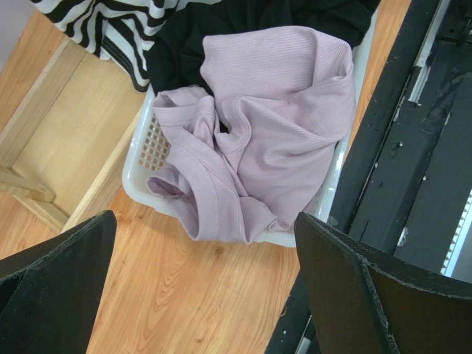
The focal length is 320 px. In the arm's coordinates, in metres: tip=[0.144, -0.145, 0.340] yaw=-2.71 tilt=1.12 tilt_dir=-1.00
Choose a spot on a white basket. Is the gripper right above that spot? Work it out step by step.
White basket: at (138, 159)
Spot straight below the gripper: (260, 240)
Error right in the image ≈ -0.164 m
Error up in the image ≈ 0.111 m
Image right, in the arm's axes = (cos(yaw), sin(yaw)) = (cos(-2.71), sin(-2.71)) = (-0.908, -0.418)
Image up, in the arm's axes = (-sin(yaw), cos(yaw)) = (0.418, -0.908)
Move = error right * image right + error up * image up = -0.164 * (-0.908, -0.418) + 0.111 * (0.418, -0.908) = (0.195, -0.032) m
Target = tip + move = (0.144, -0.145) + (0.195, -0.032) = (0.339, -0.177) m
Length of the move = sqrt(0.195^2 + (-0.032)^2) = 0.198 m
Lined up (within 0.02 m)? 0.198 >= 0.02, so no
